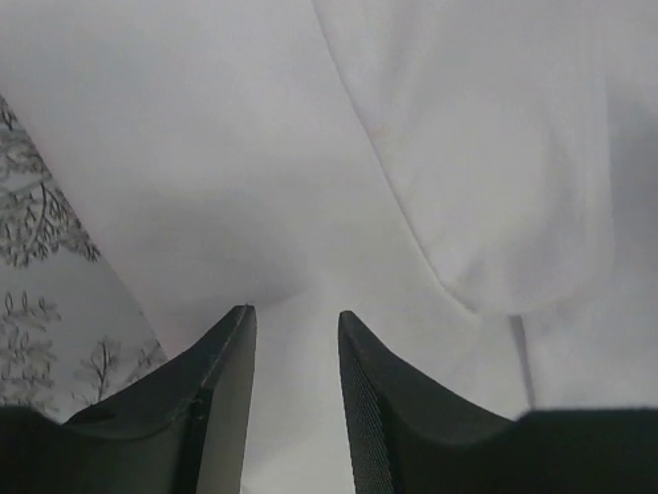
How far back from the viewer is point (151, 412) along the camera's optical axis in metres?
0.074

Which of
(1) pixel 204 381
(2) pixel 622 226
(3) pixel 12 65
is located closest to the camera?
(1) pixel 204 381

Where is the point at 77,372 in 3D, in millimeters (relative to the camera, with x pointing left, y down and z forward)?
(76, 38, 151)

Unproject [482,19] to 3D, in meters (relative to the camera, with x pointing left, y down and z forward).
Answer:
(-0.050, -0.074, 0.173)

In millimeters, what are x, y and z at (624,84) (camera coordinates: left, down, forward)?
(-112, -62, 205)

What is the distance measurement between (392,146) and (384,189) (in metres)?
0.014

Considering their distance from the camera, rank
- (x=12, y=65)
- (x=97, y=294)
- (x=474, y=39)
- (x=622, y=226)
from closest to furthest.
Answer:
(x=12, y=65) < (x=97, y=294) < (x=474, y=39) < (x=622, y=226)

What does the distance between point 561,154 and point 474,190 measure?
0.133 feet

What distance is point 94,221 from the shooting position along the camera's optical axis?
142 millimetres

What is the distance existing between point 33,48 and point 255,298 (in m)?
0.091

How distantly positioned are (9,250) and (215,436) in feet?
0.304

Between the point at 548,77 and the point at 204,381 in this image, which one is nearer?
the point at 204,381

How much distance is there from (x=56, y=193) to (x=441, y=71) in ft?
0.405

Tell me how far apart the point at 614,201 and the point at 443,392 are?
171 mm

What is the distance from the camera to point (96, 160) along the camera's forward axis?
137 mm

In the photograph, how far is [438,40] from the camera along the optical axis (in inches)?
6.66

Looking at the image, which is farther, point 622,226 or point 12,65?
point 622,226

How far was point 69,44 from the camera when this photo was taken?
4.97 inches

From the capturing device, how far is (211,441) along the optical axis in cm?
7.7

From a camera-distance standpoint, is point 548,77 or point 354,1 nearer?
point 354,1

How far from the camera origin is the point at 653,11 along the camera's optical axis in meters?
0.200

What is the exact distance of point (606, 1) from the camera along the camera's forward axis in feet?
0.626

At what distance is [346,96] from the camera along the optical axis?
16.1cm
